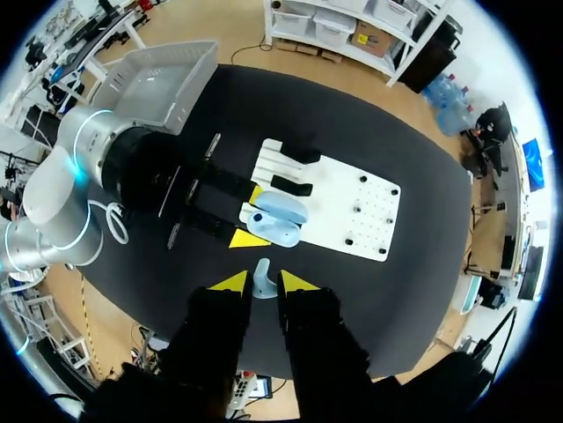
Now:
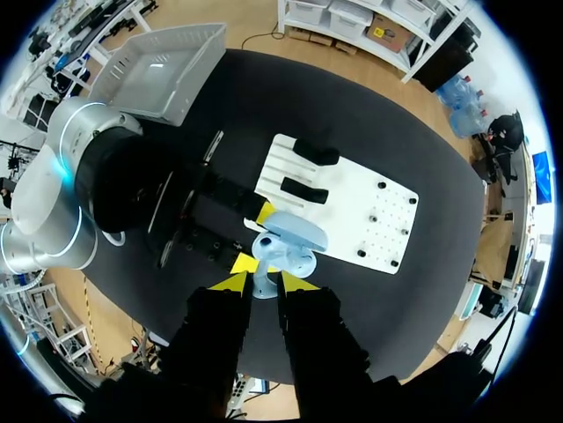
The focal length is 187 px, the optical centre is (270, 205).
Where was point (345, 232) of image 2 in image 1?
[331, 222]
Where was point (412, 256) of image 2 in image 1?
[399, 245]
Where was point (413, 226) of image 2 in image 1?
[398, 216]
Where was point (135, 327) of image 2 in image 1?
[135, 337]
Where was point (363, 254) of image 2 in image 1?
[351, 242]
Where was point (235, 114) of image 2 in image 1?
[228, 122]
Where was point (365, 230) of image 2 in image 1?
[350, 220]
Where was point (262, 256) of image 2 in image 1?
[255, 230]
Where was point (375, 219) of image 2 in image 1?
[359, 210]
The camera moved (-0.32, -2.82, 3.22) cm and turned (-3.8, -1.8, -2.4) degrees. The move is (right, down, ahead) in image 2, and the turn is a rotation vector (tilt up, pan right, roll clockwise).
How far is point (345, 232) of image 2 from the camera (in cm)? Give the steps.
Match in image 1: (331, 222)
Lens distortion: small
Without the rotation = (331, 222) rotated by (3.8, 1.8, 2.4) degrees = (337, 212)
Shift in y = 212 − 232 = -20 px
Pixels from centre = 212 − 205 = 7 px
Depth = (focal length × move down − pixels from centre × move ahead) ÷ shift = (187 × (-2.82) − 7 × 3.22) ÷ (-20) = (-527.34 − 22.54) ÷ (-20) = -549.88 ÷ (-20) = 27.5 cm
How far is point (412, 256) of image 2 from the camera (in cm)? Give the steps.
Match in image 1: (399, 245)
Lens distortion: too large to triangulate
Depth ≈ 28.0 cm
